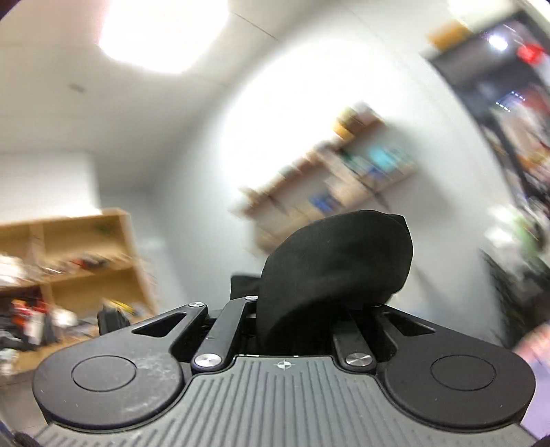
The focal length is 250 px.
> Straight-line distance, the surface at (219, 145) to the surface at (418, 292)?
Just about 187 cm.
> Straight-line distance, the surface at (321, 194) to the surface at (219, 165)?
Just about 98 cm.
> Straight-line distance, the surface at (297, 192) to the surface at (352, 193)?
Just about 42 cm.
> Is the surface at (121, 84) less than 270 cm from the camera?
yep
> How far into the scene is the surface at (219, 145), counting from the camera?
Approximately 206 cm.
> Which one is closer up, the surface at (219, 165) or the surface at (418, 292)?
The surface at (418, 292).
> Need to know the nearer one: the surface at (352, 193) or the surface at (297, 192).
That would be the surface at (352, 193).
> Where along the depth axis is the surface at (321, 194), counting from the camera?
156 cm, roughly.
